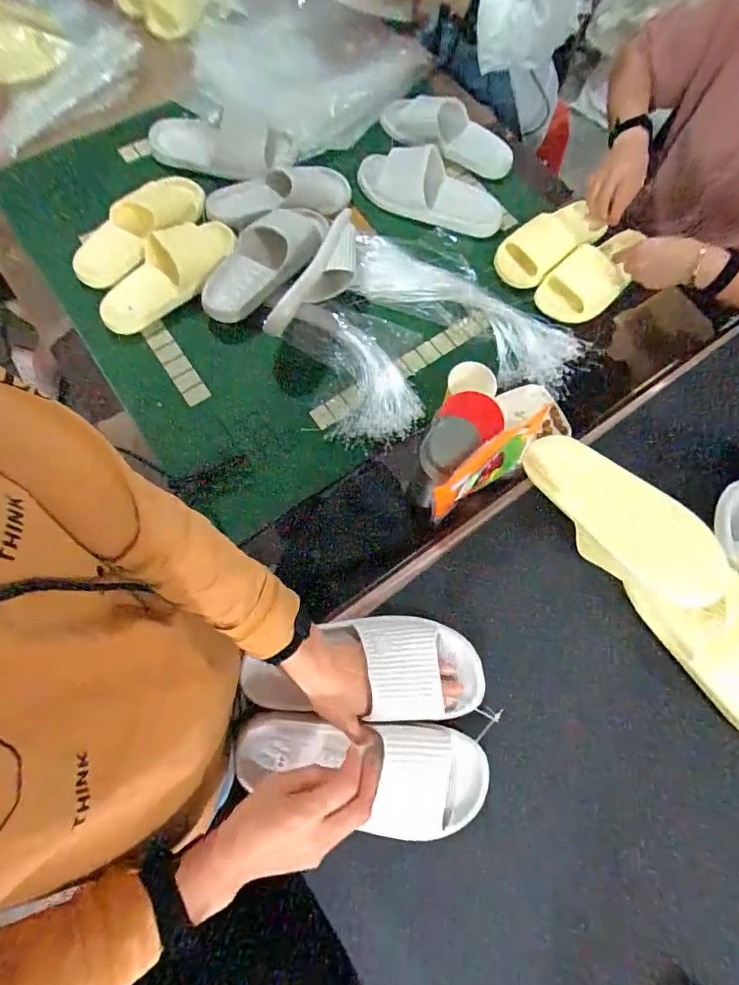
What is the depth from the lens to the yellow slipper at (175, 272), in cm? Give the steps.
Edge pixels: (209, 222), (121, 336)
True size across the view ~ 24.0 cm
Size in the image = sqrt((209 - 121)**2 + (336 - 222)**2) = 144 px
Focal length ~ 470 px
Distance = focal length * true size / size in the image = 470 * 24.0 / 144 = 78.3 cm
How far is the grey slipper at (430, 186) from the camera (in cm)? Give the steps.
Edge pixels: (359, 166), (504, 209)
True size across the view ~ 28.8 cm
Size in the image = sqrt((504 - 359)**2 + (209 - 166)**2) = 151 px
Distance = focal length * true size / size in the image = 470 * 28.8 / 151 = 89.6 cm
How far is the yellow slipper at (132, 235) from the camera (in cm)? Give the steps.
Edge pixels: (75, 275), (195, 182)
True size across the view ~ 26.0 cm
Size in the image = sqrt((195 - 75)**2 + (275 - 182)**2) = 152 px
Distance = focal length * true size / size in the image = 470 * 26.0 / 152 = 80.4 cm
